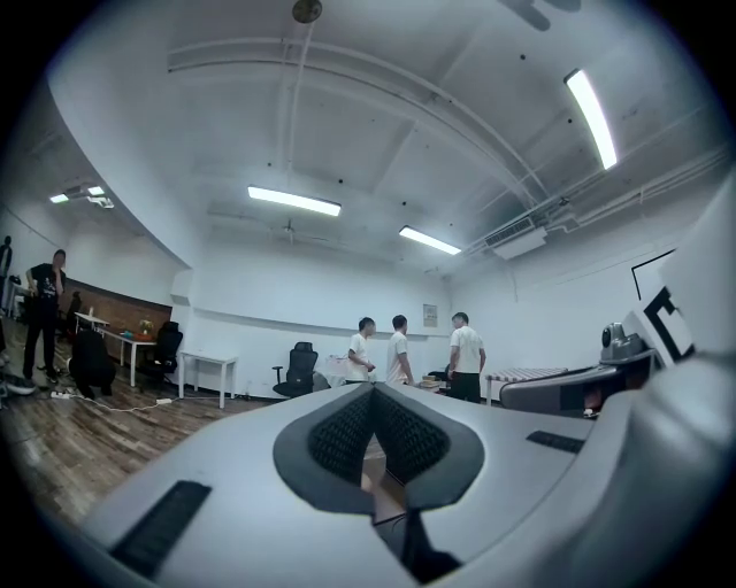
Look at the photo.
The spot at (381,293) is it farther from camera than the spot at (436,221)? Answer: yes
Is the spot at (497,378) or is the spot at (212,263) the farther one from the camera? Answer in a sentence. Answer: The spot at (212,263) is farther.
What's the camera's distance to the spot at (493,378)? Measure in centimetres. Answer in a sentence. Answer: I'd say 231 cm.
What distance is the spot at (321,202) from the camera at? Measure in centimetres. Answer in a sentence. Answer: That's 214 cm.
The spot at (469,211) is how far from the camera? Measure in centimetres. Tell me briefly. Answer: Roughly 293 cm.
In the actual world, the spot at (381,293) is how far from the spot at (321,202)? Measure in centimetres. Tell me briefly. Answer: Around 253 cm, point to point.
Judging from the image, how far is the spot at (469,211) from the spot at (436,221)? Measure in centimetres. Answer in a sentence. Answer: It's about 68 cm.
